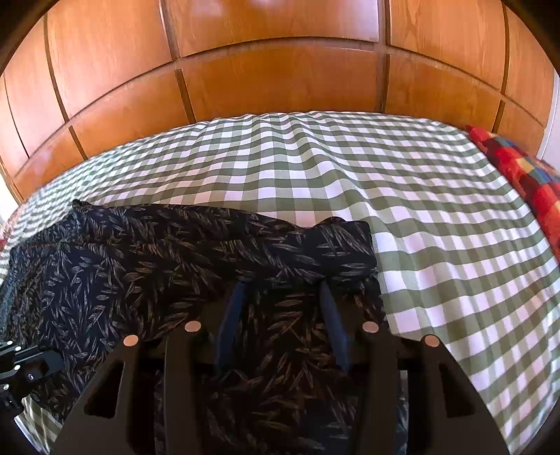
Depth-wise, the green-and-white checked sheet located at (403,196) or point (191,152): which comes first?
The green-and-white checked sheet located at (403,196).
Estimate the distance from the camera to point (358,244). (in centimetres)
Approximately 11.7 centimeters.
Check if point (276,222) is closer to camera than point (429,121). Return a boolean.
True
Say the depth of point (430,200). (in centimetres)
Approximately 16.6 centimeters.
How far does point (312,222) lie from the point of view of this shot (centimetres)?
Approximately 15.2 centimeters.
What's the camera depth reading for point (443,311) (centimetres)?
Approximately 9.4 centimeters.
